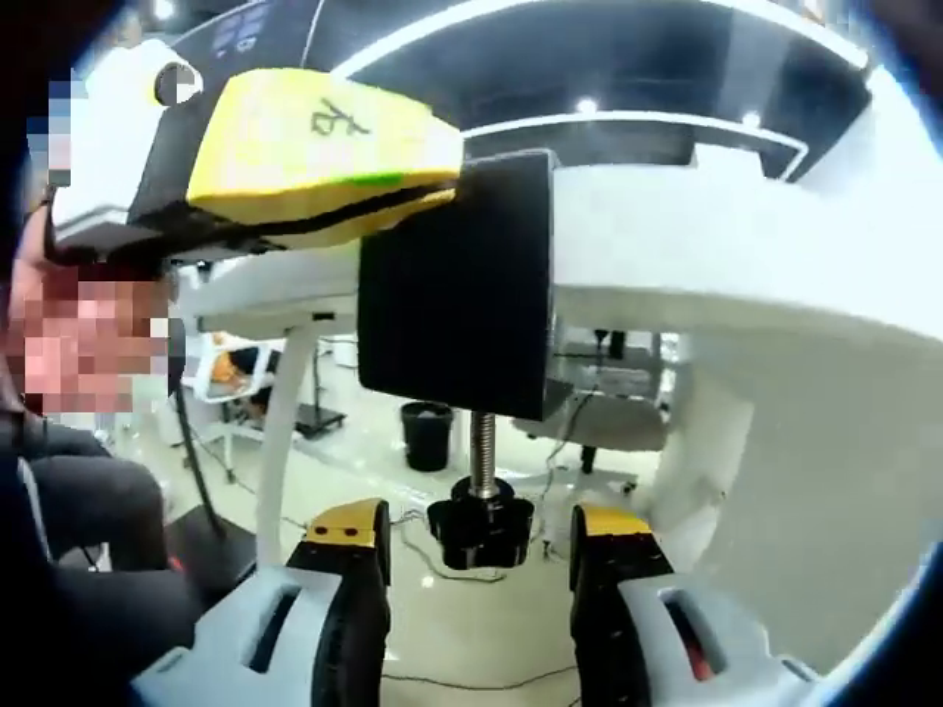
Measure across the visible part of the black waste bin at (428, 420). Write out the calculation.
Actual span ≈ 20.6 cm
Edge pixels: (404, 436), (448, 436)
Span in pixels = 448 - 404 = 44 px
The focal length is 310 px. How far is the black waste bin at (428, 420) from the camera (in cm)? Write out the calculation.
Distance = focal length * actual span / span in pixels = 310 * 20.6 / 44 = 145.1 cm
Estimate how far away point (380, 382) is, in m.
0.075
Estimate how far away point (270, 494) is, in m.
0.507
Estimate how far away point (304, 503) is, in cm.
96.0
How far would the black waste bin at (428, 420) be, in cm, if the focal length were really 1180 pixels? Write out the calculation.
Distance = focal length * actual span / span in pixels = 1180 * 20.6 / 44 = 552.5 cm
